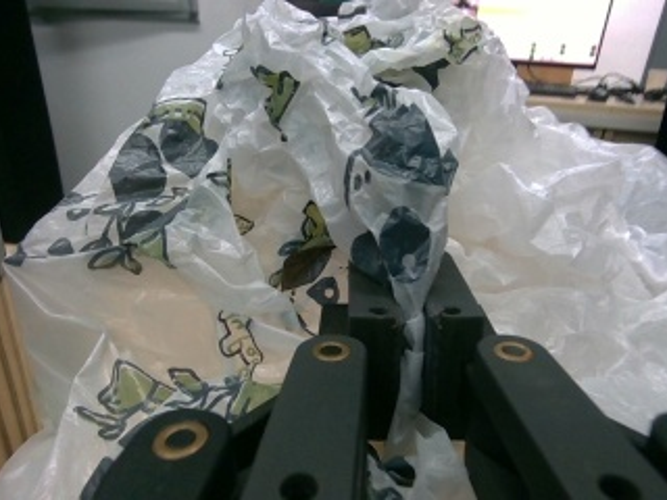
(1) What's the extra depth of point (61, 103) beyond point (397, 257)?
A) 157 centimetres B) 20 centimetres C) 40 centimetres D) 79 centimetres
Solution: A
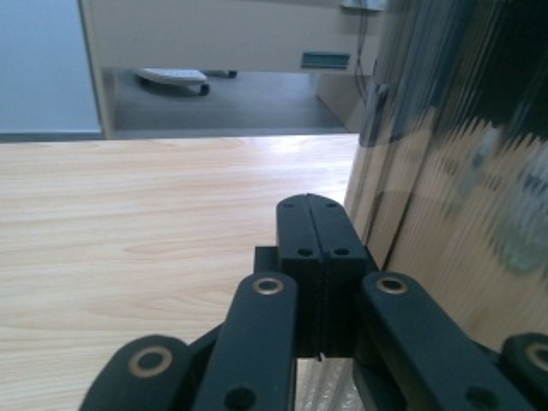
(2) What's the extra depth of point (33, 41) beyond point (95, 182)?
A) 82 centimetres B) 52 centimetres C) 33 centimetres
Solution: A
